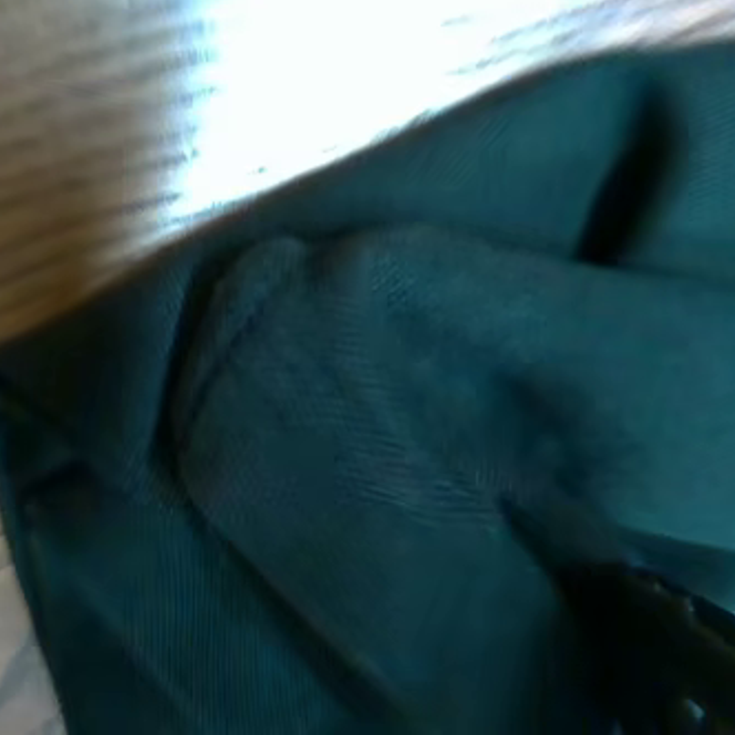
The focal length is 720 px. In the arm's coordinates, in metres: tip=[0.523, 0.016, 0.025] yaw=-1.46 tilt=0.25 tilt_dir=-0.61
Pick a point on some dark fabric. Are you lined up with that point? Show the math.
Dark fabric: pixel (605, 299)
Spot straight below the gripper: (244, 533)
Offset right in the picture ≈ 0.059 m
Offset up in the picture ≈ 0.034 m
Picture right, in the arm's axes = (cos(yaw), sin(yaw)) = (cos(-1.46), sin(-1.46)) = (0.111, -0.994)
Picture up, in the arm's axes = (-sin(yaw), cos(yaw)) = (0.994, 0.111)
Move = offset right × picture right + offset up × picture up = 0.059 × (0.111, -0.994) + 0.034 × (0.994, 0.111) = (0.040, -0.055) m
Goal = tip + move = (0.523, 0.016) + (0.040, -0.055) = (0.563, -0.039) m
Distance to move = √(0.040² + (-0.055)²) = 0.068 m
Lined up (within 0.02 m)? 0.068 ≥ 0.02, so no
